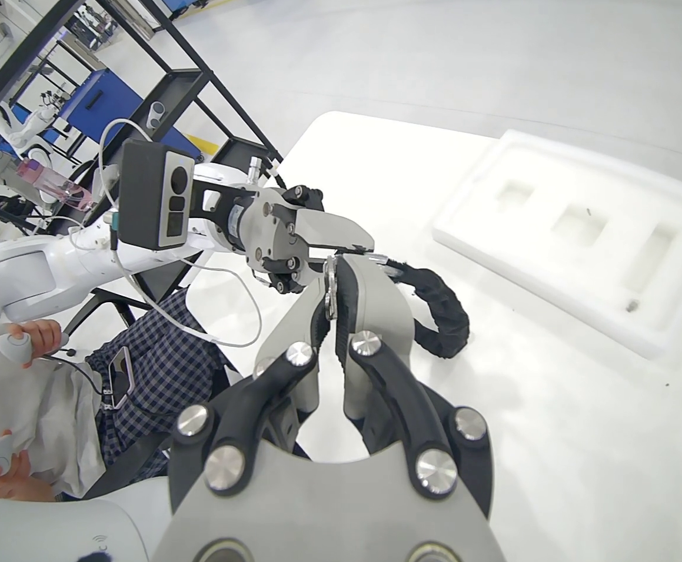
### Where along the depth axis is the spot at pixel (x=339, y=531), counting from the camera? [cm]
I'd say 5.0 cm.

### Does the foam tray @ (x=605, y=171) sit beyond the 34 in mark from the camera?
No

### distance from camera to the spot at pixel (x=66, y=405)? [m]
It's about 0.590 m away.

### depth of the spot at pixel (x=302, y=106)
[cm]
Roughly 191.0 cm.

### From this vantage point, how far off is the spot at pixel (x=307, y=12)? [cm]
I'd estimate 261.3 cm.

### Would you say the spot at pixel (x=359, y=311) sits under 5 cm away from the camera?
No

